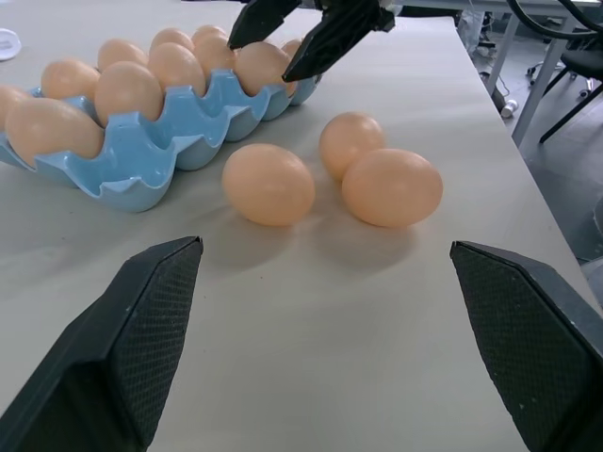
1. Does the loose eggs measure less than 2 cm from side to side? Yes or no?
No
2. What distance separates the loose eggs from the camera? I need it in centimeters.
17.8
